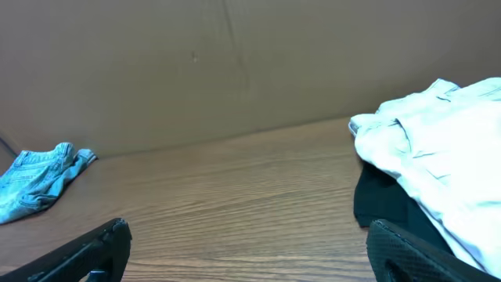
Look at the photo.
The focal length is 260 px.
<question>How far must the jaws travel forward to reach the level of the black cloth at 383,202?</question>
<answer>approximately 7.3 inches</answer>
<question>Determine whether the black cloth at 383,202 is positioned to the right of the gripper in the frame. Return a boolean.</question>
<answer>true</answer>
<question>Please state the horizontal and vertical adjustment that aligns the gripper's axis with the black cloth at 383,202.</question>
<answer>6.6 inches right, then 5.2 inches down</answer>
